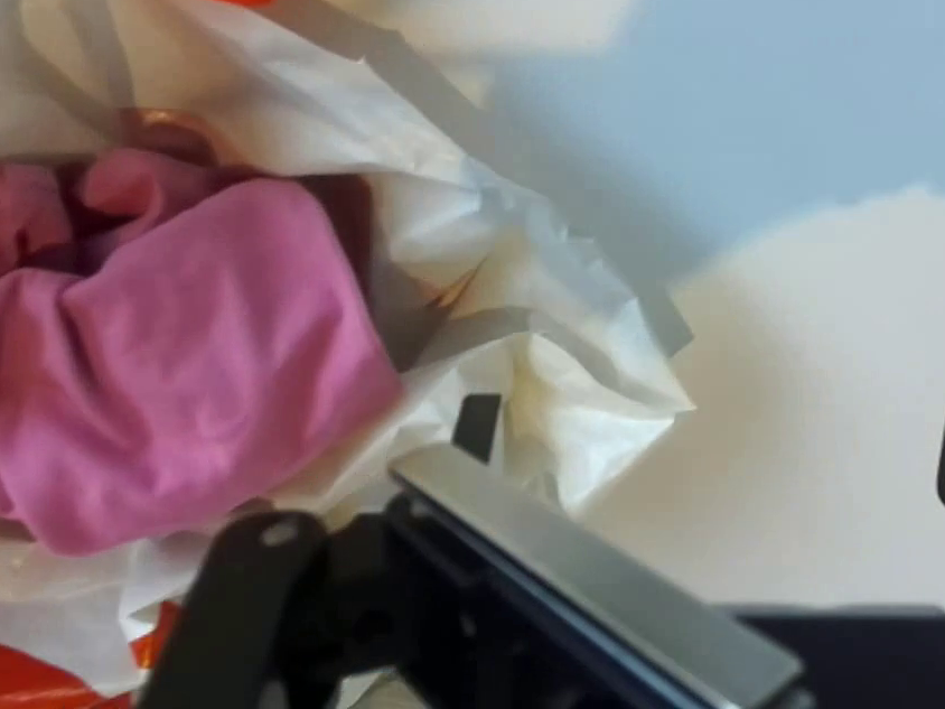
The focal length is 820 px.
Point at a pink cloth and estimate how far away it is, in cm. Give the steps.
Location: (115, 348)
Edge pixels: (63, 168), (157, 534)
Apparent size = sqrt((157 - 63)^2 + (534 - 168)^2) = 378 px
Physical size ≈ 12.0 cm
Depth = focal length * physical size / apparent size = 820 * 12.0 / 378 = 26.0 cm
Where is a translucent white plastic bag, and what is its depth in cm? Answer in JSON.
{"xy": [21, 38], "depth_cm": 22.9}
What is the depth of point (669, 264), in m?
0.315
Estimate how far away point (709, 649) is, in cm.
7.6
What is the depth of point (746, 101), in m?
0.275
